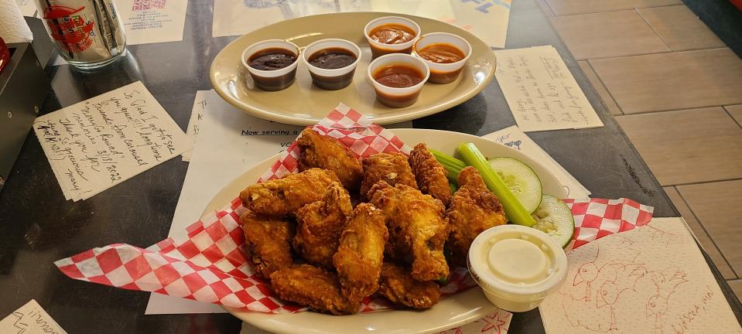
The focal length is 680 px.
Along its longest axis, the cream colored oval platter seen at (358, 91) measures 0.30 metres.
Tip to tip, the red and white checkered paper liner measures about 0.43 metres.
Side to side, the width of the white plastic dipping cup seen at (517, 266) is about 0.07 metres.
The white plastic dipping cup seen at (517, 266) and the paper with text seen at (107, 140) differ in depth, and the closer of them is the white plastic dipping cup.
